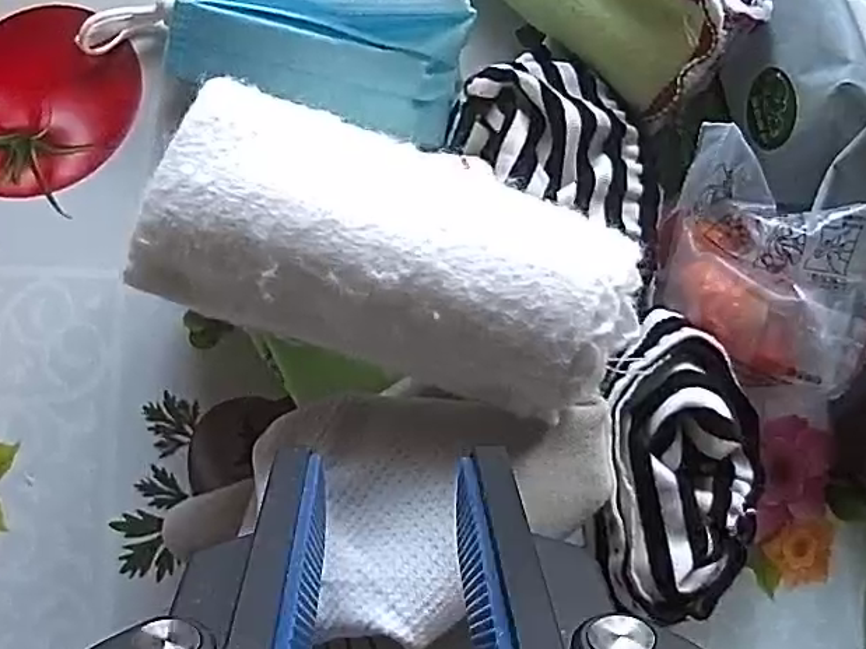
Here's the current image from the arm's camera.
[request] width of the white towel near 283,217?
[reply] I'd say 0.04 meters.
[request] how far between the white towel near 283,217 and the blue face mask near 360,34
[reply] Roughly 0.08 meters.
[request] Which is farther out, the white towel near 283,217 or the blue face mask?
[reply] The blue face mask is the farther one.
